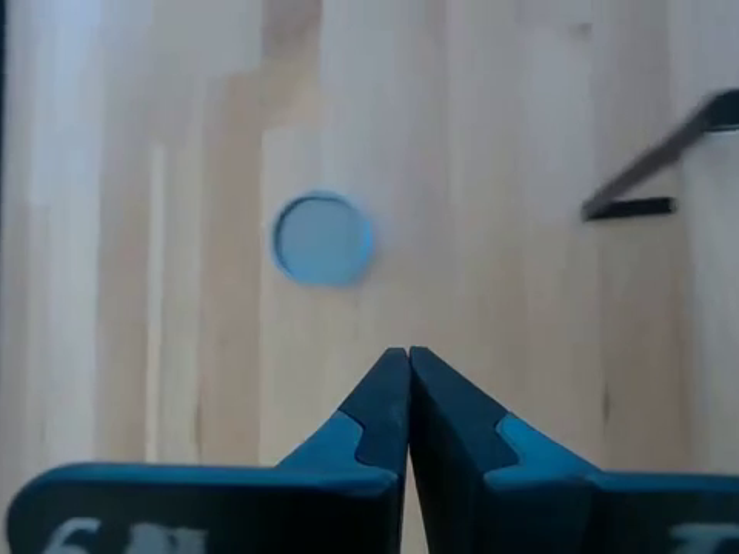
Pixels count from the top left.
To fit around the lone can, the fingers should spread 70 mm.
